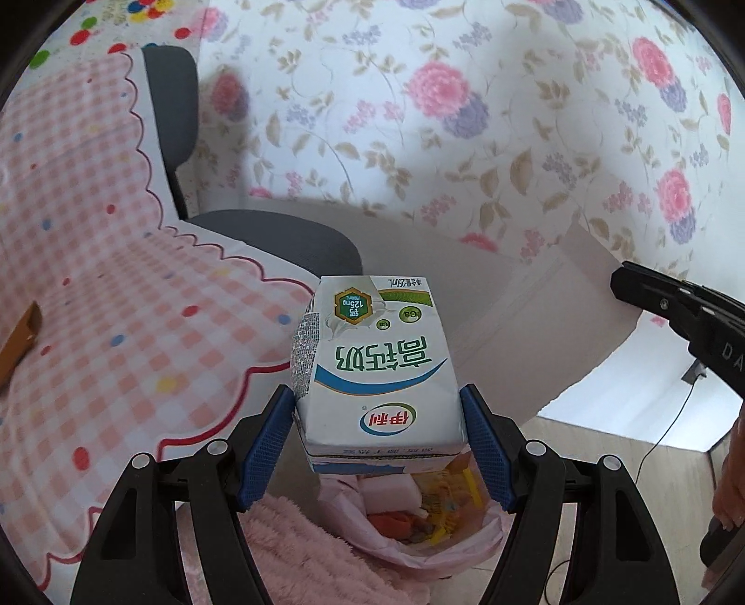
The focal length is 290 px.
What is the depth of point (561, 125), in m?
0.32
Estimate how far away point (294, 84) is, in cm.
42.0
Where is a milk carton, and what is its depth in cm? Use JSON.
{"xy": [379, 368], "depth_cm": 12.5}
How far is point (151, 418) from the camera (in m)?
0.12
